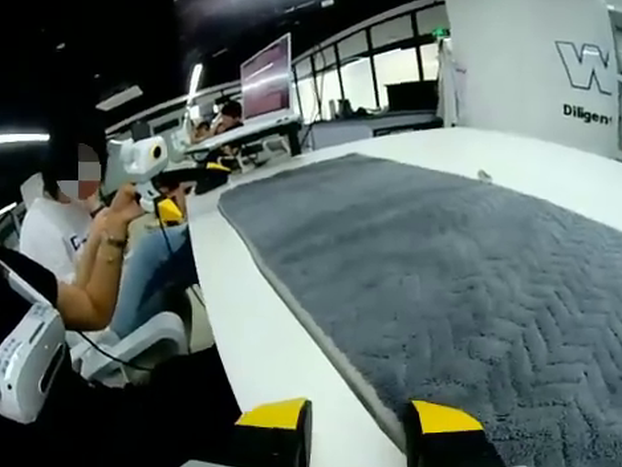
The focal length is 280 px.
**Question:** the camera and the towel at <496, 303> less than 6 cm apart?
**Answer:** No.

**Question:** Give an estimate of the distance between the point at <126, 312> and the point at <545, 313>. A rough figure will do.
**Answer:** I get 77 cm.

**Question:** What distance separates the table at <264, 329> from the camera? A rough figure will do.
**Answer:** It's 18 cm away.

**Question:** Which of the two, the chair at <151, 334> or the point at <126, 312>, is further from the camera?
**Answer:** It's the point at <126, 312>.

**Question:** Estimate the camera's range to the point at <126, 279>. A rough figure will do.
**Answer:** 58 cm from the camera.

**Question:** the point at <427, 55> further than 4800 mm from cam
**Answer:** No.

